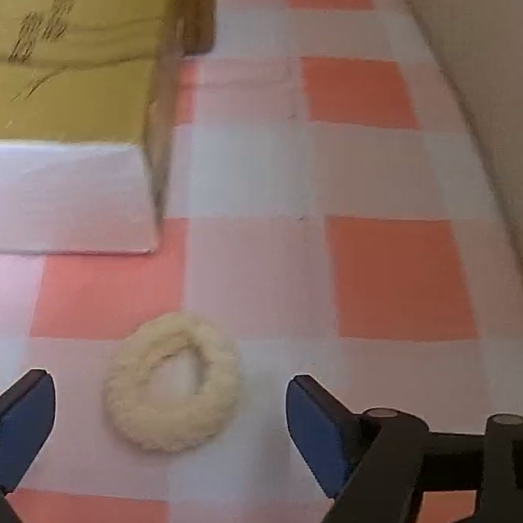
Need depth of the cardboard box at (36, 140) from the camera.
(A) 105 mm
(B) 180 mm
B
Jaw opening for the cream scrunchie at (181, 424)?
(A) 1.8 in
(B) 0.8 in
A
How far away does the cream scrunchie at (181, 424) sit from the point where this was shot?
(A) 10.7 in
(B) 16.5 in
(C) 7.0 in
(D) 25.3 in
C
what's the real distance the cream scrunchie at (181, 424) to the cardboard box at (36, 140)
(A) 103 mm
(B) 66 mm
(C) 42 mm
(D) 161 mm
A
